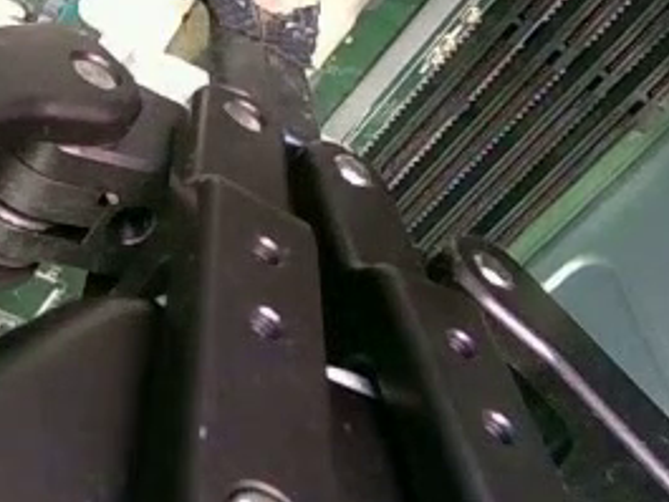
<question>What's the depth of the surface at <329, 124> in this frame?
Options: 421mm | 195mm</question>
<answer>195mm</answer>
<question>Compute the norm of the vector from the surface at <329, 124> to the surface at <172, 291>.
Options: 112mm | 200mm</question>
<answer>112mm</answer>
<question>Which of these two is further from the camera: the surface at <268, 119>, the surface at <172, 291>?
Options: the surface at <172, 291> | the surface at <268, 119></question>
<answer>the surface at <268, 119></answer>
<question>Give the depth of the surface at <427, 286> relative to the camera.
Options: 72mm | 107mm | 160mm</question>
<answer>107mm</answer>
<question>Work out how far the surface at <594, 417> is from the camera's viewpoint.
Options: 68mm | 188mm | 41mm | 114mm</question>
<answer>114mm</answer>
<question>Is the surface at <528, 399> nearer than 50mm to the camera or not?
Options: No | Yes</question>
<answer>No</answer>
